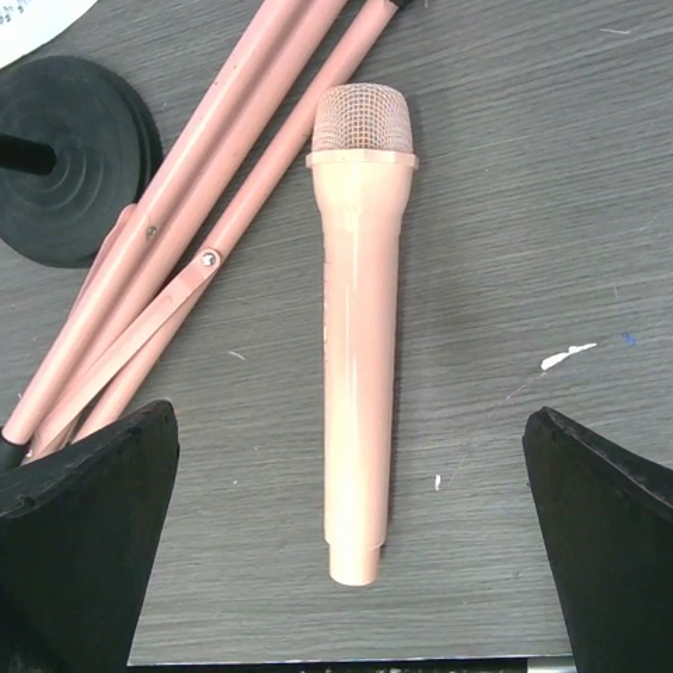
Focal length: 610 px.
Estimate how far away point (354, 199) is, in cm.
25.8
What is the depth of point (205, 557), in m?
0.344
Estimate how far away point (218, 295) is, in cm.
32.3
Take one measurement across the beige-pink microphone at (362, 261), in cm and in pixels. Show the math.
Physical span ≈ 23.1 cm
Opposite edges: (362, 84), (362, 585)
Span in the image = 585 − 84 = 501 px
